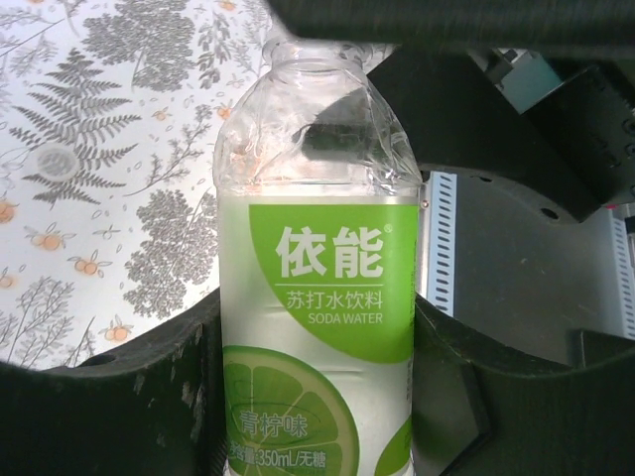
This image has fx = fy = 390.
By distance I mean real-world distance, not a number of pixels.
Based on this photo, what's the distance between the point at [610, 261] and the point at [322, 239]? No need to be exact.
Approx. 71 centimetres.

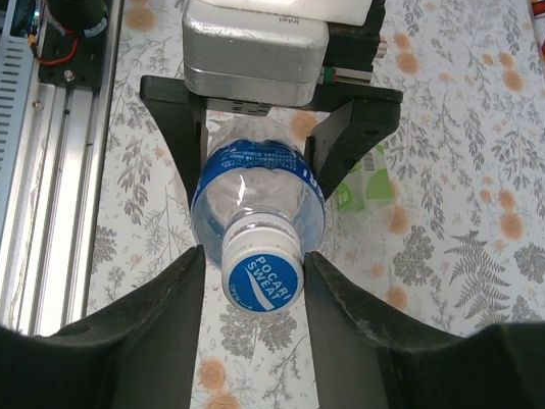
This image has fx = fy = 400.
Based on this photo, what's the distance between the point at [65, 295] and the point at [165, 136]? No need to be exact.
Approx. 30 centimetres.

